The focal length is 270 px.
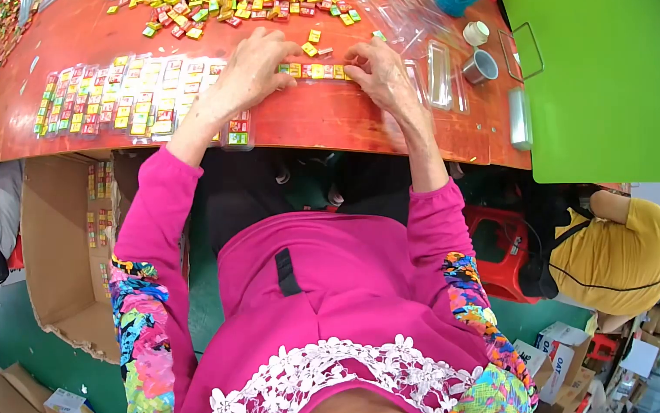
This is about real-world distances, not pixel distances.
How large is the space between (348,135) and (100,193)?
2.694 ft

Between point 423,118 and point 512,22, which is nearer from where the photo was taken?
point 423,118

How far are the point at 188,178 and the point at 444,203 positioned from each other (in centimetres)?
32.0

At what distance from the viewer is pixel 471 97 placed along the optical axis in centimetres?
42.9

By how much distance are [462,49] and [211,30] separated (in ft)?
1.56

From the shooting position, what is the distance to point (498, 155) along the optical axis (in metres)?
0.45

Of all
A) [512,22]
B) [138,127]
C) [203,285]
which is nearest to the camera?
[138,127]

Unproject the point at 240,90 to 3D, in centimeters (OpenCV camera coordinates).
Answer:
(-9.6, -12.4, 25.5)

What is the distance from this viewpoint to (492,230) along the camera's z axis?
1.10 meters

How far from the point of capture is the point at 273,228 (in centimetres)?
45.1

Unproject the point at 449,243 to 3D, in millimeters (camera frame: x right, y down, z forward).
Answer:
(172, 53, 354)

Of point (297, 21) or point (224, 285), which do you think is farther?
point (224, 285)

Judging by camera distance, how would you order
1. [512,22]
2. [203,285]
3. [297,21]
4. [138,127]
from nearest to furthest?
1. [138,127]
2. [297,21]
3. [512,22]
4. [203,285]

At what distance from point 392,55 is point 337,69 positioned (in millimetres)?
98

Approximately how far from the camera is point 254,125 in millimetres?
347

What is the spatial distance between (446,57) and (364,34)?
0.520 ft

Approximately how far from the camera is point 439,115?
42.0cm

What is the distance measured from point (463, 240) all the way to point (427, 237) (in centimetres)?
5.6

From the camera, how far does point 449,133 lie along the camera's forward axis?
423mm

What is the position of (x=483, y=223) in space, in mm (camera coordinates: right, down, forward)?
(733, 85, 1121)

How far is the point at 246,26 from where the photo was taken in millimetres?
353

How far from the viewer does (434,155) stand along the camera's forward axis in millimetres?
332

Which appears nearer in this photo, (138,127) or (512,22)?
(138,127)
